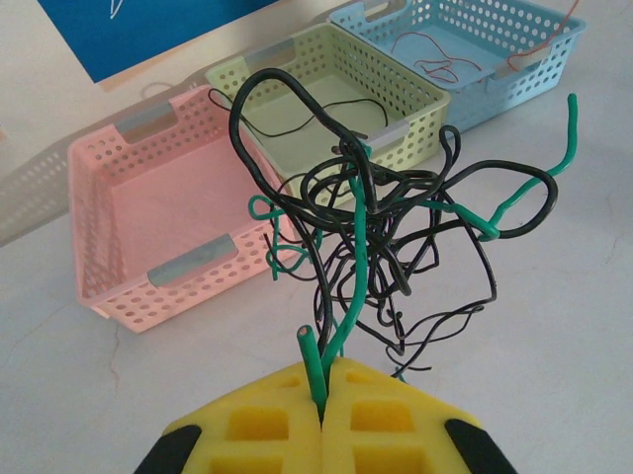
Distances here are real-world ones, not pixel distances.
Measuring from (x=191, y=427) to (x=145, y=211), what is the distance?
1.640ft

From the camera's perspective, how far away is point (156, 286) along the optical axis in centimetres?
34.5

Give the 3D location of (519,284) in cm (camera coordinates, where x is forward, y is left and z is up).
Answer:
(35.7, -18.7, -4.5)

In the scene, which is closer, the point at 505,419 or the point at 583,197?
the point at 505,419

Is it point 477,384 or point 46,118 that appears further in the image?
point 46,118

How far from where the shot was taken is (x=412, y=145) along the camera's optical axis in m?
0.443

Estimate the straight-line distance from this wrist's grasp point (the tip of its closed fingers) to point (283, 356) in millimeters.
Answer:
276

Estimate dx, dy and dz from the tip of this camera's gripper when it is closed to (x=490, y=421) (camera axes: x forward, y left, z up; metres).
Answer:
(0.200, -0.130, -0.106)

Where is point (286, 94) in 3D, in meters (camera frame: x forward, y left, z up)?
(0.626, 0.050, 0.230)

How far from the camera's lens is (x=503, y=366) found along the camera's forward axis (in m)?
0.315

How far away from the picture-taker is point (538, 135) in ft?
1.545

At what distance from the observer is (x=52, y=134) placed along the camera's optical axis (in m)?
0.519

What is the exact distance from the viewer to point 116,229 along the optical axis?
50.1 centimetres

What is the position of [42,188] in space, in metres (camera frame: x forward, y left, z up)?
(0.553, 0.395, 0.070)

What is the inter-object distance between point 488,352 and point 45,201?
614mm

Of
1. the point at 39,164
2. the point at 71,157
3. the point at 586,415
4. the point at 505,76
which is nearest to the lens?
the point at 586,415

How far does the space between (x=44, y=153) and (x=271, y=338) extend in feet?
1.386

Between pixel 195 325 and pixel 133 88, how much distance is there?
35.4 centimetres

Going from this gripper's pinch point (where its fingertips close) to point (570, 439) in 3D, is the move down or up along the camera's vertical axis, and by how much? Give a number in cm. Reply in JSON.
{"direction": "down", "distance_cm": 11.1}

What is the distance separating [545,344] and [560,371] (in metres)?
0.023

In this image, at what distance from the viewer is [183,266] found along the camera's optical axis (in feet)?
1.122

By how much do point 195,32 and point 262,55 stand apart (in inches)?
3.86

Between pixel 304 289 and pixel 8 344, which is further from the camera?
pixel 8 344

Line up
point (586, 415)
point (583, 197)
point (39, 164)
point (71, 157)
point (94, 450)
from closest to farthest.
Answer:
point (586, 415), point (94, 450), point (583, 197), point (71, 157), point (39, 164)

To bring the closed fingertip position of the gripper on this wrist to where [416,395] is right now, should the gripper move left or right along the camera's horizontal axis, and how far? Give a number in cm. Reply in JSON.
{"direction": "right", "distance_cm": 1.7}

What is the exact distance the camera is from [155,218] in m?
0.502

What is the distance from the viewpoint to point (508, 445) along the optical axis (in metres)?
0.281
